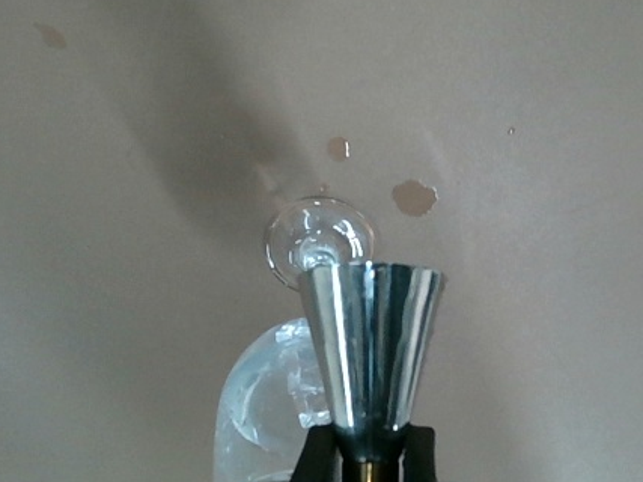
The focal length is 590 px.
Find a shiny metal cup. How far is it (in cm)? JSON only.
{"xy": [369, 311], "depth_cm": 14.4}
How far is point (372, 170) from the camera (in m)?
0.344
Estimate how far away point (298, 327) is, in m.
0.259
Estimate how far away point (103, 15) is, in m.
0.286
